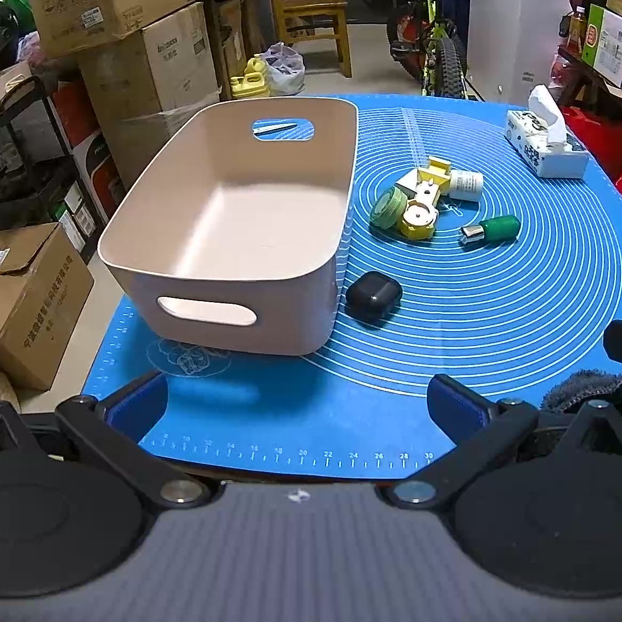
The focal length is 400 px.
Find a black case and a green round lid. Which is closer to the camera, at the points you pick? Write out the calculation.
Black case: at (373, 293), depth ≈ 35.7 cm
Green round lid: at (389, 206), depth ≈ 41.1 cm
Comparison: 35.7 < 41.1
Closer: black case
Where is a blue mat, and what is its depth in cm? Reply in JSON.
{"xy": [485, 317], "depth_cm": 35.2}
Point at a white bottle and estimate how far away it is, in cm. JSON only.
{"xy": [465, 185], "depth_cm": 44.6}
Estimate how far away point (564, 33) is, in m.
1.020
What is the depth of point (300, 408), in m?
0.313
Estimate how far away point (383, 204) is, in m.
0.426
